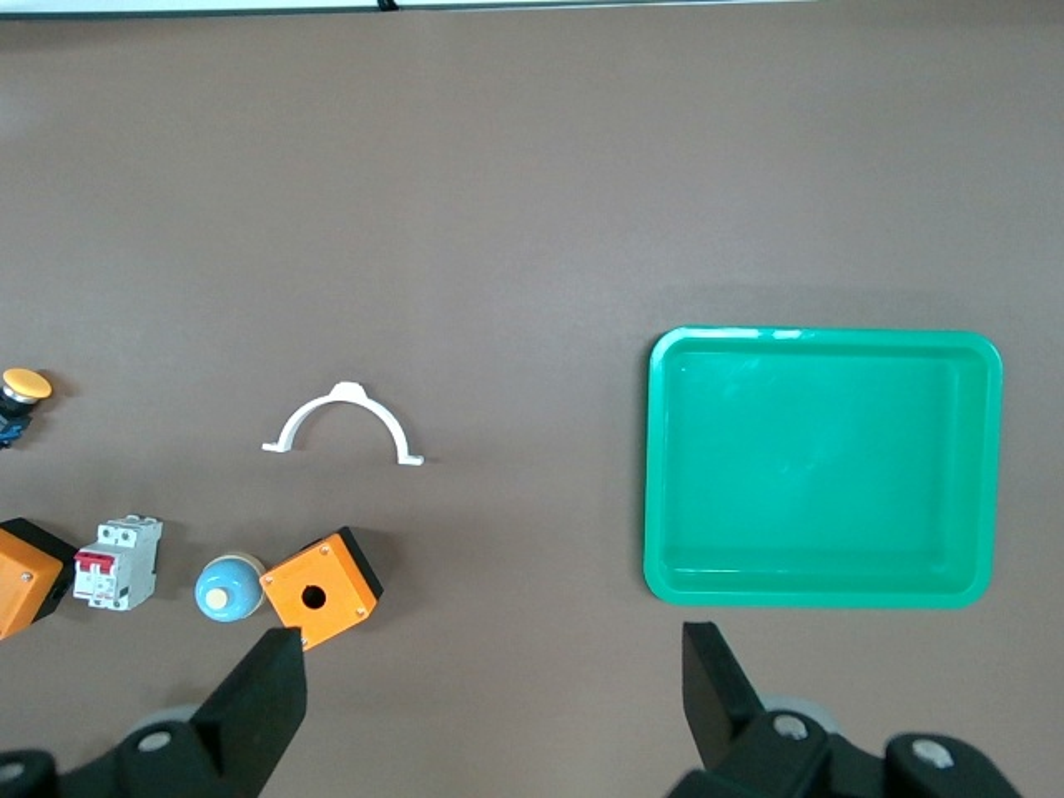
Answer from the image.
### Suppose a fan blew on the green tray @ [822, 461] from the side that faces the centre of the picture. Which way would it get pushed, right or left?
right

### Is the arm less likely to bump nearby things while moving the breaker @ [117, 566] than while moving the green tray @ [822, 461]?
yes

### Answer true or false: the breaker @ [117, 566] would be the longer one if set beside the green tray @ [822, 461].
false

